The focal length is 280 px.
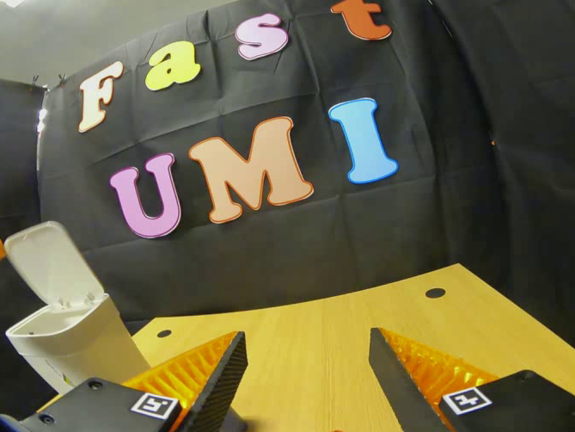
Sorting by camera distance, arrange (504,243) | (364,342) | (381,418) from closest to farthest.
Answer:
(381,418), (364,342), (504,243)

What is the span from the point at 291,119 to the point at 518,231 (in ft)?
3.09

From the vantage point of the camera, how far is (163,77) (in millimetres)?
981

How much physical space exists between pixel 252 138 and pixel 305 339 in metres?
0.75

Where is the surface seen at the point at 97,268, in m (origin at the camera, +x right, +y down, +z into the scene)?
(-0.859, 0.247, 1.047)

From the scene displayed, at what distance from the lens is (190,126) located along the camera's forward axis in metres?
0.97

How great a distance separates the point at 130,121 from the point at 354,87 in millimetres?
896

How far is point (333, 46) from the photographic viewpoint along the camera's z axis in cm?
91.2

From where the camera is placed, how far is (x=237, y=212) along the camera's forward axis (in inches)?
38.23

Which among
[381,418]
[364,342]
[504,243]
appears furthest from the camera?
[504,243]

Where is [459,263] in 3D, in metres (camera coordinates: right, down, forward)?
(0.631, 0.189, 0.892)

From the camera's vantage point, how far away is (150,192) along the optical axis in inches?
39.17

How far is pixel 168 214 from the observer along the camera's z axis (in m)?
0.99

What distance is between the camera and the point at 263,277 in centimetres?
98.4

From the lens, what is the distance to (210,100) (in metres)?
0.96

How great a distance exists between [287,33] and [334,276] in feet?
3.60

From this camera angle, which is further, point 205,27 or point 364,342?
point 205,27

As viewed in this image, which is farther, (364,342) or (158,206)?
(158,206)

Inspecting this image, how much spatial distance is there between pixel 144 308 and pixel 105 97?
3.579 ft

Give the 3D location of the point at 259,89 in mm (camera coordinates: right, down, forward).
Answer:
(-103, -526, 948)

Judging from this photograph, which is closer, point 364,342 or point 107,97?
point 364,342

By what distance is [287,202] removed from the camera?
3.146ft

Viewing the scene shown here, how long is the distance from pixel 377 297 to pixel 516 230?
1.960 ft
